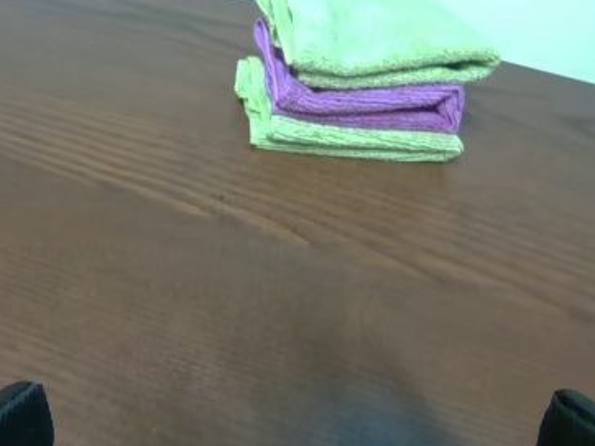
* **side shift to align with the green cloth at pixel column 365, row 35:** right: 49 millimeters
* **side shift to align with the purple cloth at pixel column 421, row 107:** right: 92 millimeters
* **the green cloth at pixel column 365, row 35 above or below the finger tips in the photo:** above
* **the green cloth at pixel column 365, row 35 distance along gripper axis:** 300 millimeters
